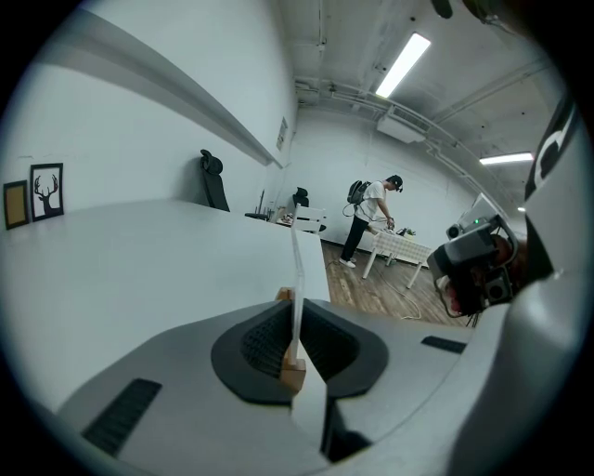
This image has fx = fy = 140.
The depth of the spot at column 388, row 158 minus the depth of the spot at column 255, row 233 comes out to 1.91 meters.
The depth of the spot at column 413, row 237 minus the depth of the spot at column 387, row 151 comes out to -0.51 meters.
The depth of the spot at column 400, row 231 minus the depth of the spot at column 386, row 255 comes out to -0.75 meters.
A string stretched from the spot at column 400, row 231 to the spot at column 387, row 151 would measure 1.75 meters.
